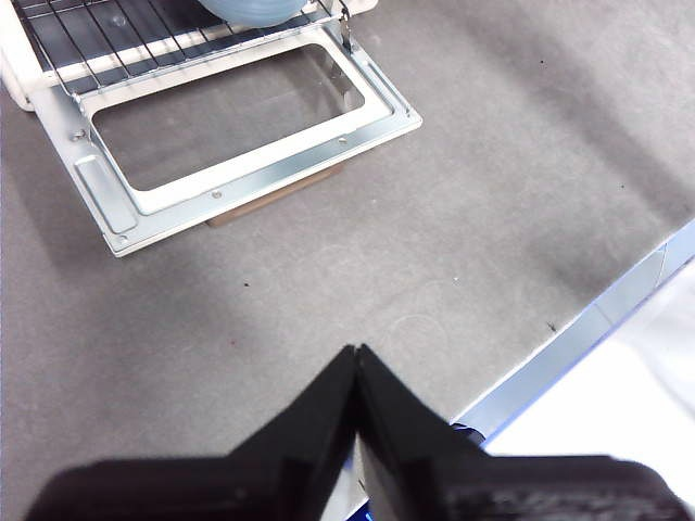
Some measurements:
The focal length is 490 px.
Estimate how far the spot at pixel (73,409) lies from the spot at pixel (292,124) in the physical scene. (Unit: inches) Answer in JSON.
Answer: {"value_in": 12.1}
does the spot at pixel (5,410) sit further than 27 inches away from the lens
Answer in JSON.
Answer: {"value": false}
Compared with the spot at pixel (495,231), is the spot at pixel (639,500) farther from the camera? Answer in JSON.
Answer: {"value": false}
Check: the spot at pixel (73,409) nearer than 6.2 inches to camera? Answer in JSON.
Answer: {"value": false}
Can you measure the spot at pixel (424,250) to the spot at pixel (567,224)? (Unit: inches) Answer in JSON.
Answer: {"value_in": 6.4}
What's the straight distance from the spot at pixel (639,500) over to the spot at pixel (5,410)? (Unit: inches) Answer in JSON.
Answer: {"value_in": 15.4}
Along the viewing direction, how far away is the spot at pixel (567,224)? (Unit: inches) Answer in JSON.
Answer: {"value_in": 19.9}
